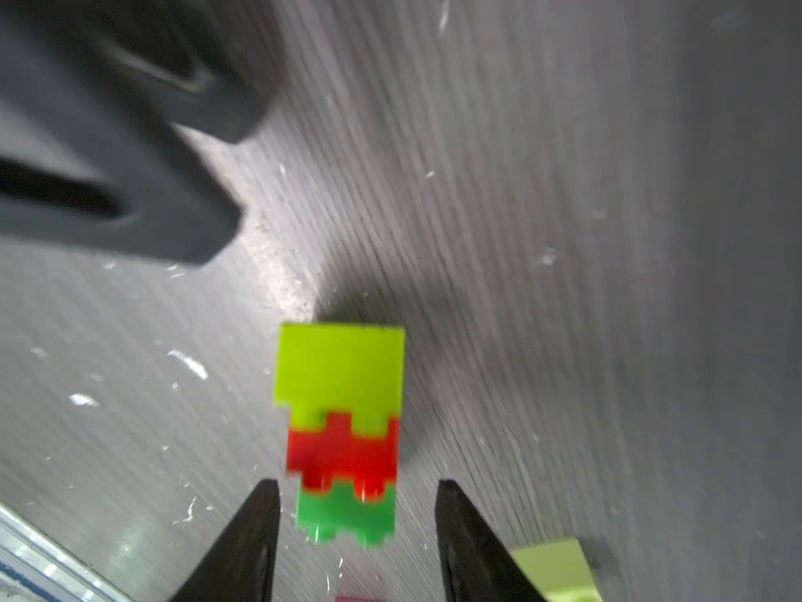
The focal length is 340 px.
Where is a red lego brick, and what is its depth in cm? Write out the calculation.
Position in the image: (328, 456)
Edges: (287, 452), (397, 461)
Size in the image = √((397 − 287)² + (461 − 452)²) = 110 px
Real size ≈ 3.0 cm
Depth = focal length × real size ÷ size in the image = 340 × 3.0 ÷ 110 = 9.3 cm
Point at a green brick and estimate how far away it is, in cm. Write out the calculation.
Position in the image: (338, 362)
Edges: (275, 376), (402, 382)
Size in the image = √((402 − 275)² + (382 − 376)²) = 127 px
Real size ≈ 3.2 cm
Depth = focal length × real size ÷ size in the image = 340 × 3.2 ÷ 127 = 8.6 cm
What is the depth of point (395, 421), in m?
0.085
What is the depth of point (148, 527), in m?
0.192
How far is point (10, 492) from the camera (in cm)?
19.1
